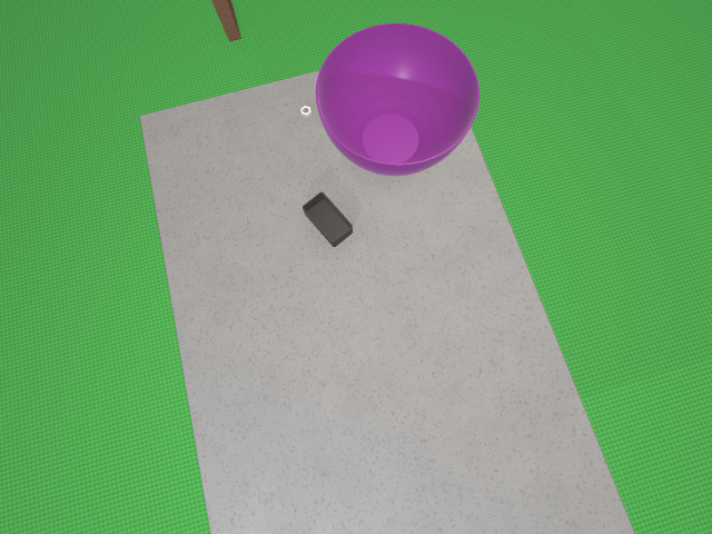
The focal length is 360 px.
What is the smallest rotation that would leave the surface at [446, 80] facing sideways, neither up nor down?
23 deg

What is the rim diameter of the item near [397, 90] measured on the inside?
0.254 metres

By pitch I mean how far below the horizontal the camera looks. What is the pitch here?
77 deg

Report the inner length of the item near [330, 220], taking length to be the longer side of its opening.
0.086 metres

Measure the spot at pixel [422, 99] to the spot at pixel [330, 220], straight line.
0.289 metres

